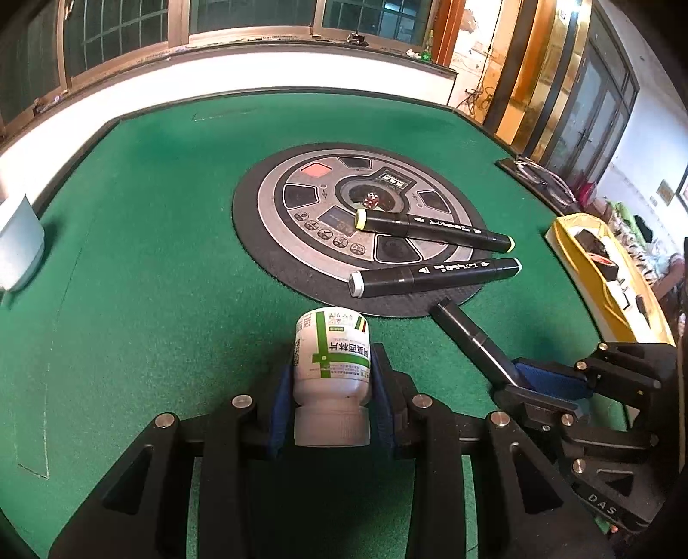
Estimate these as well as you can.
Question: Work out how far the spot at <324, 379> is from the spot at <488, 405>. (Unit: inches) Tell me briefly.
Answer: roughly 3.9 in

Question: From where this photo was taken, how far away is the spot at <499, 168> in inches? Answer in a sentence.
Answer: It's roughly 13.3 in from the lens.

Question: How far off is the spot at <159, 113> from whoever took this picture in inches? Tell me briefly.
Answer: Roughly 13.7 in from the viewpoint.

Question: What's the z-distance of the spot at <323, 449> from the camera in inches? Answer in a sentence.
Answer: The depth is 4.0 in.

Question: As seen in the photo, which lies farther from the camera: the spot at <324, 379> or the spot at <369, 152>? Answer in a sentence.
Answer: My answer is the spot at <369, 152>.

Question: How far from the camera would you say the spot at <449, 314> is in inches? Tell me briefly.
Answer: About 5.5 in from the camera.

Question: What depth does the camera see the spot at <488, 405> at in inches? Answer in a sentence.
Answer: Its depth is about 4.7 in.

